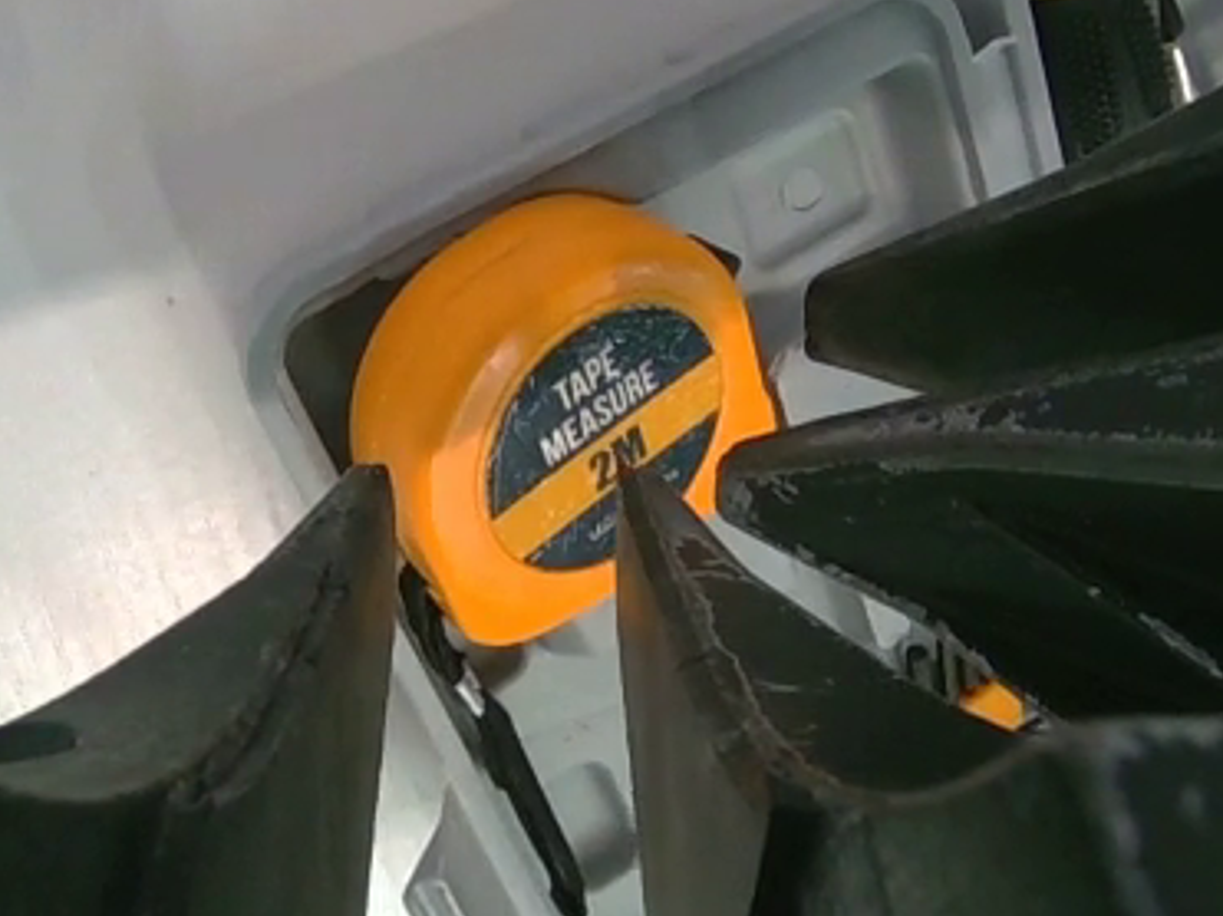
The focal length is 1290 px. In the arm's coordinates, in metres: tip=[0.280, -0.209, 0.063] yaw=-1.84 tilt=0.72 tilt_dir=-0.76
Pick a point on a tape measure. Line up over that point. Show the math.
Tape measure: at (565, 344)
Where the gripper would land: (453, 461)
Error right in the image ≈ 0.016 m
Error up in the image ≈ 0.014 m
Image right, in the arm's axes = (cos(yaw), sin(yaw)) = (cos(-1.84), sin(-1.84)) = (-0.266, -0.964)
Image up, in the arm's axes = (-sin(yaw), cos(yaw)) = (0.964, -0.266)
Move = error right · image right + error up · image up = 0.016 · (-0.266, -0.964) + 0.014 · (0.964, -0.266) = (0.009, -0.019) m
New position = tip + move = (0.280, -0.209) + (0.009, -0.019) = (0.289, -0.228) m
Distance to move = √(0.009² + (-0.019)²) = 0.021 m
Lined up to begin with (within 0.02 m)? 0.021 ≥ 0.02, so no
